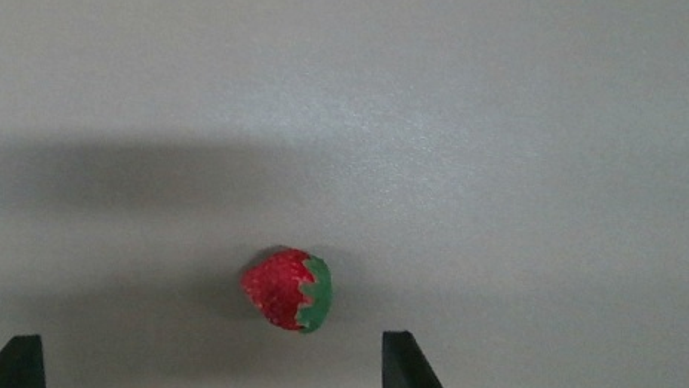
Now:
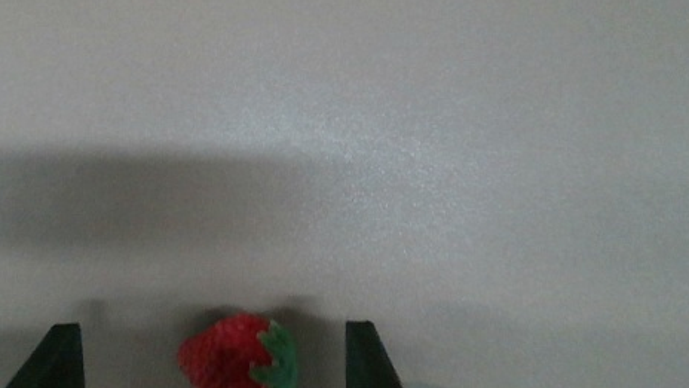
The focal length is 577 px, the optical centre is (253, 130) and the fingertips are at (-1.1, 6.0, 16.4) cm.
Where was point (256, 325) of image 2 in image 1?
[301, 256]
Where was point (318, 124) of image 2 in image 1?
[341, 103]
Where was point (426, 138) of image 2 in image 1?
[426, 112]
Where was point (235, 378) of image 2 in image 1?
[288, 293]
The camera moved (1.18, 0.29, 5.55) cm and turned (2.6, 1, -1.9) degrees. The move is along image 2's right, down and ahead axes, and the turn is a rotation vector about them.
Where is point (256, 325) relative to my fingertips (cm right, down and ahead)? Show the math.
Match in image 1: (301, 256)
Lens distortion: small
Without the rotation = (301, 256) rotated by (-2.6, -1, 1.9) degrees = (287, 285)
Parallax in y = 285 − 325 = -40 px
Pixels from centre = 285 − 130 = 155 px
Depth = (focal length × move down − pixels from centre × move ahead) / parallax = (577 × 0.29 − 155 × 5.55) / (-40) = (167.33 − 860.25) / (-40) = -692.92 / (-40) = 17.3 cm
Right of the camera = (x − centre x) × depth / focal length = (256 − 253) × 17.3 / 577 = 0.1 cm
Down from the camera = (y − centre y) × depth / focal length = (325 − 130) × 17.3 / 577 = 5.8 cm
Offset = (right, down, depth) − fingertips = (0.1, 5.8, 17.3) − (-1.1, 6.0, 16.4) = (1.2, -0.2, 0.9) cm
Between the fingers? maybe
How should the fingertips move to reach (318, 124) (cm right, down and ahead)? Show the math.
Match in image 1: (341, 103)
Lens distortion: small
Without the rotation = (341, 103) rotated by (-2.6, -1, 1.9) degrees = (331, 132)
Parallax in x = 331 − 318 = 13 px
Pixels from centre = 331 − 253 = 78 px
Depth = (focal length × move right − pixels from centre × move ahead) / parallax = (577 × 1.18 − 78 × 5.55) / 13 = (680.86 − 432.9) / 13 = 247.96 / 13 = 19.1 cm
Right of the camera = (x − centre x) × depth / focal length = (318 − 253) × 19.1 / 577 = 2.2 cm
Down from the camera = (y − centre y) × depth / focal length = (124 − 130) × 19.1 / 577 = -0.2 cm
Offset = (right, down, depth) − fingertips = (2.2, -0.2, 19.1) − (-1.1, 6.0, 16.4) = (3.3, -6.2, 2.7) cm
Between the fingers? no
